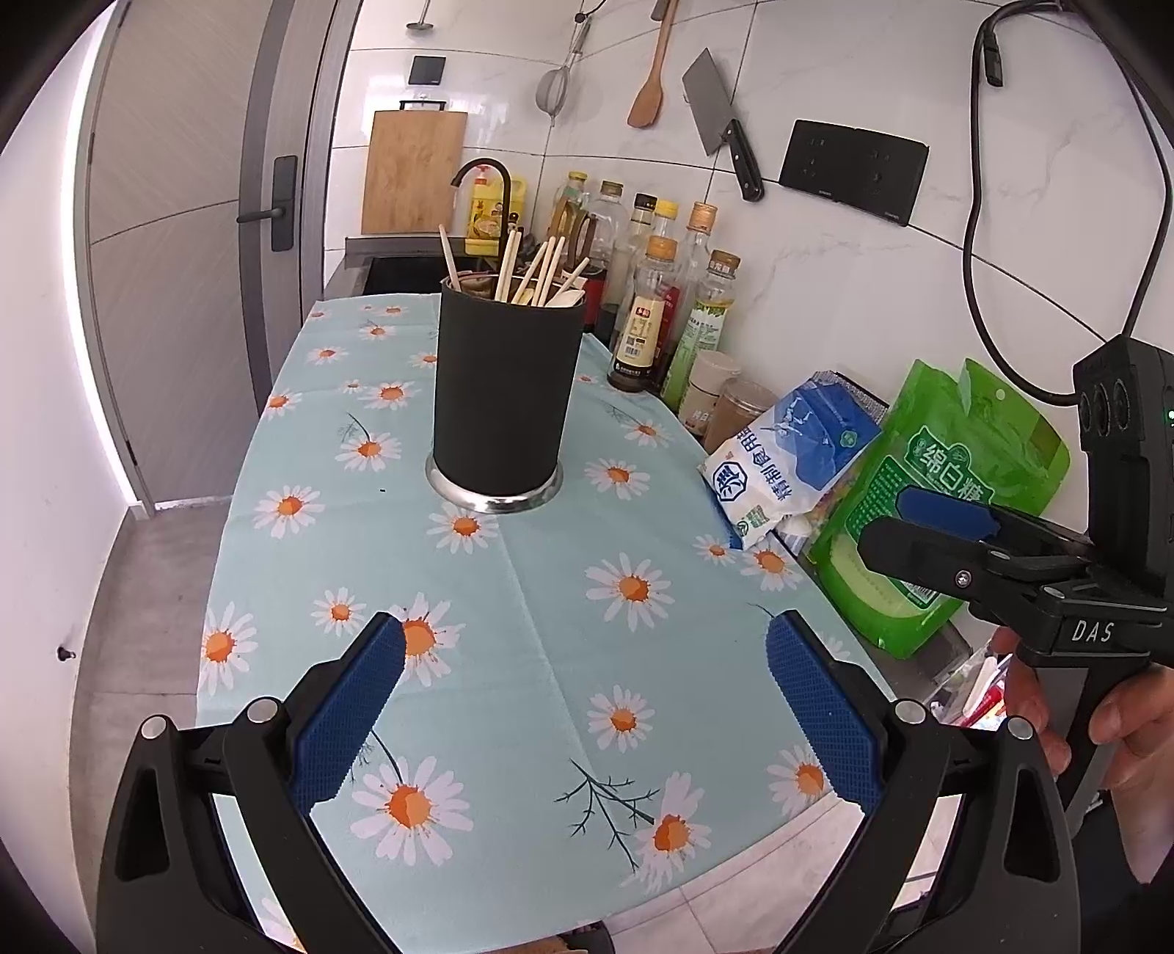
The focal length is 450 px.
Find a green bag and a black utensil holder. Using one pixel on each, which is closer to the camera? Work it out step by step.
Green bag: pixel (968, 439), depth ≈ 24.5 cm
Black utensil holder: pixel (503, 359), depth ≈ 28.1 cm
Depths: 24.5 < 28.1
Closer to the camera: green bag
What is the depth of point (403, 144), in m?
0.850
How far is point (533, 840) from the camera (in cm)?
17.4
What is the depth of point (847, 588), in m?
0.334
